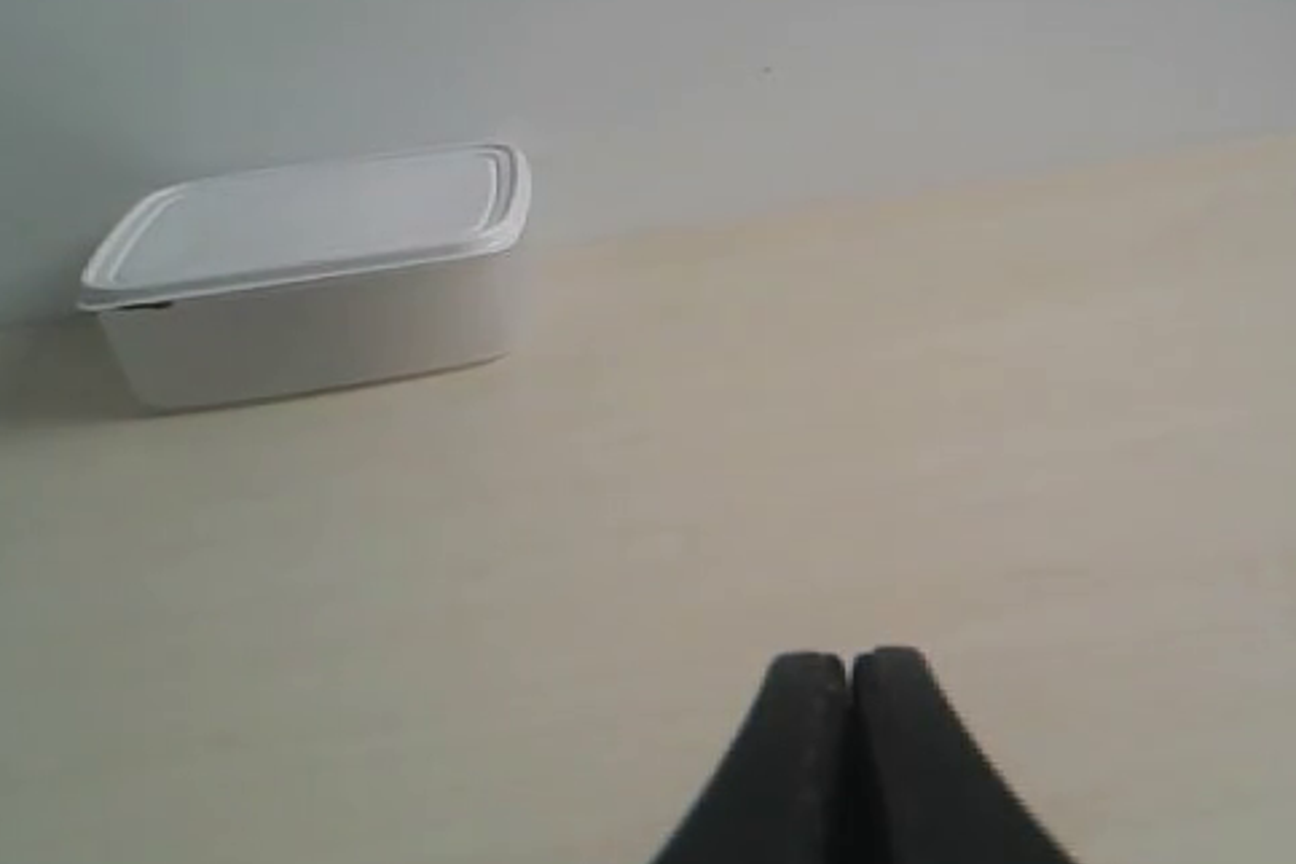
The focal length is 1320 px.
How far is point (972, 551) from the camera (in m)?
0.444
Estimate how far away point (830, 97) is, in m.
0.685
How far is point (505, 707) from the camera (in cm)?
39.9
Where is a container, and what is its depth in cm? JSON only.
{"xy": [280, 283], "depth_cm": 55.7}
